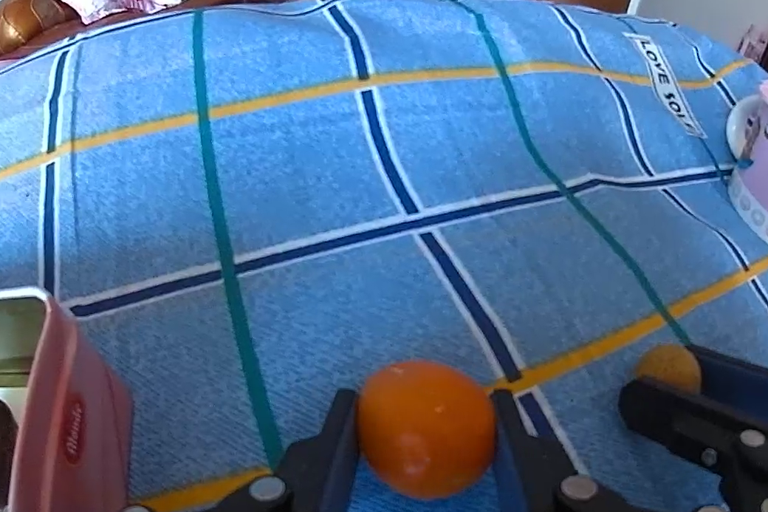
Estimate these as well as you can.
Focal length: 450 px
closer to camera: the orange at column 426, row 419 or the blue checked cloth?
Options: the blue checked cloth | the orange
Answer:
the orange
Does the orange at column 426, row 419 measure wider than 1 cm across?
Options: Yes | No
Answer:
Yes
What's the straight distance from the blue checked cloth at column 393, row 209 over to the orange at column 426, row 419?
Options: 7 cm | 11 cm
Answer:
11 cm
